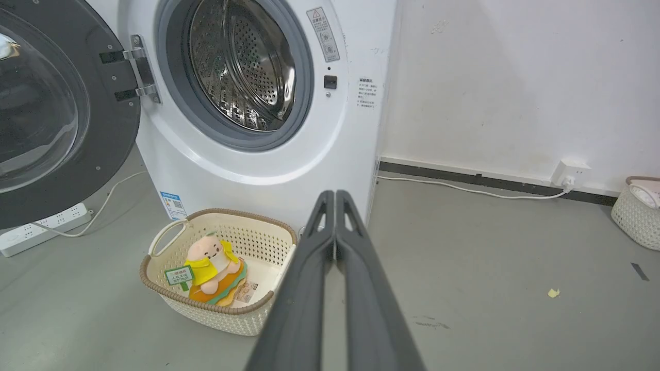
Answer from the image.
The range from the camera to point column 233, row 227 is 662 mm.
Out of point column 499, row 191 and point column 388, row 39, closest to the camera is point column 388, row 39.
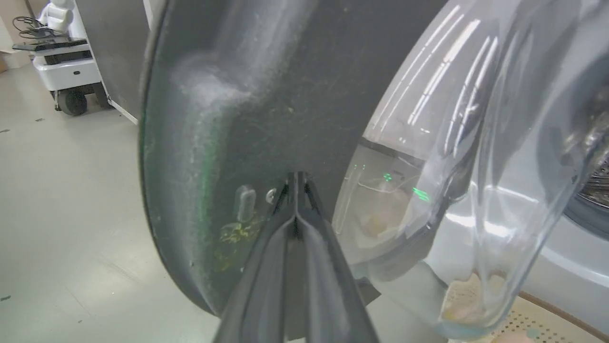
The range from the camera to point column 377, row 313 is 543 mm.
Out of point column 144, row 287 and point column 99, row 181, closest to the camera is point column 144, row 287.
